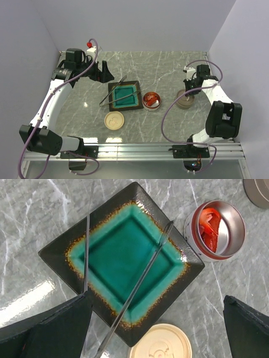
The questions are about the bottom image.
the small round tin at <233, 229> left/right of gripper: right
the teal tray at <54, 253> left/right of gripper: left
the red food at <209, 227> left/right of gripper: right
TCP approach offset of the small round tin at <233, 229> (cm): 29.2
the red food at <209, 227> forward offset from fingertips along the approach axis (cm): 26.8
